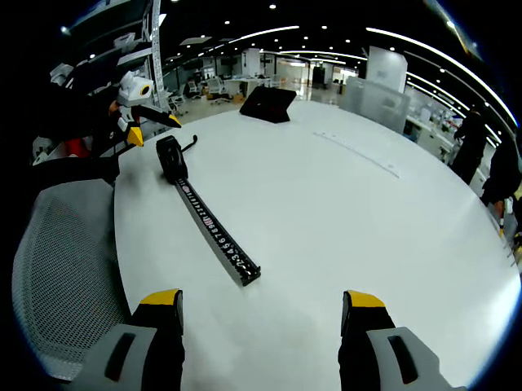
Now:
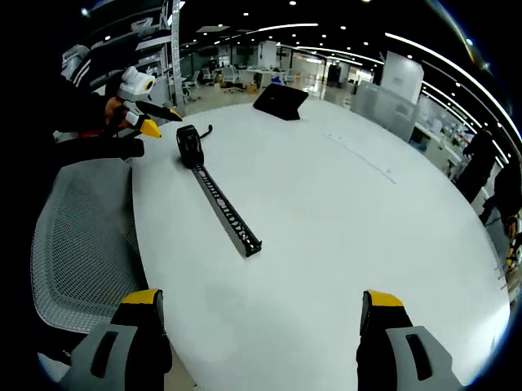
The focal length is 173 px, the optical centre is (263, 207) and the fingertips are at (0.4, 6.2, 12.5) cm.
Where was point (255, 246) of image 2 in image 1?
[252, 272]
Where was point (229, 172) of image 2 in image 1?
[217, 184]
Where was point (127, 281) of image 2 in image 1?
[113, 319]
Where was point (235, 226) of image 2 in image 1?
[226, 250]
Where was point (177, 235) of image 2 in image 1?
[161, 264]
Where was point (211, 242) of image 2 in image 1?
[200, 270]
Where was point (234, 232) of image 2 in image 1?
[225, 257]
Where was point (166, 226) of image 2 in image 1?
[151, 252]
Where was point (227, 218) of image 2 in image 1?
[217, 240]
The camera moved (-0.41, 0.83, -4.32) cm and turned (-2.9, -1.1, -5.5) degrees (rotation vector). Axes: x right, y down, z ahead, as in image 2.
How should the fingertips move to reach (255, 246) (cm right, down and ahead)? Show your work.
Match in image 1: (252, 272)
Lens distortion: too large to triangulate
Depth: about 22.4 cm
Right of the camera: about -1.1 cm
Down from the camera: about 5.2 cm
From the fingertips = (right, down, depth) - fingertips = (-1.1, 5.2, 22.4) - (0.4, 6.2, 12.5) = (-1.5, -1.0, 9.9) cm
Between the fingers? no
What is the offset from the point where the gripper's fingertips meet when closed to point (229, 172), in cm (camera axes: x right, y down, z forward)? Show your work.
Match in image 1: (217, 184)
Lens distortion: small
Corrected for the turn = (217, 184) rotated by (2.9, 1.1, 5.5) degrees = (223, 171)
Shift in x = 223 - 229 = -6 px, too small to triangulate
Depth: about 33.9 cm
Right of the camera: about -6.8 cm
Down from the camera: about -7.0 cm
From the fingertips = (right, down, depth) - fingertips = (-6.8, -7.0, 33.9) - (0.4, 6.2, 12.5) = (-7.2, -13.2, 21.4) cm
Between the fingers? no
